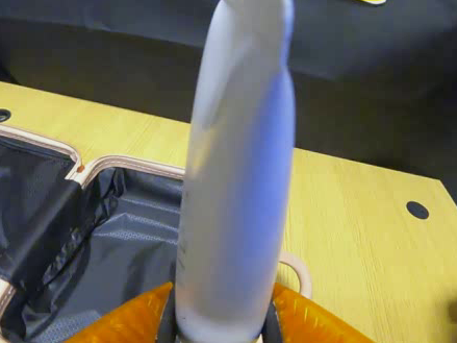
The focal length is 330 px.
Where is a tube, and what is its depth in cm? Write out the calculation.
Location: (235, 172)
Opposite edges: (185, 168), (290, 181)
Apparent size = √((290 - 185)² + (181 - 168)²) = 106 px
Actual size ≈ 2.9 cm
Distance = focal length · actual size / apparent size = 330 · 2.9 / 106 = 9.0 cm
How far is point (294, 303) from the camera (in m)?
0.118
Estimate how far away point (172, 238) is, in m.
0.376
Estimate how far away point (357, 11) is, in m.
0.479
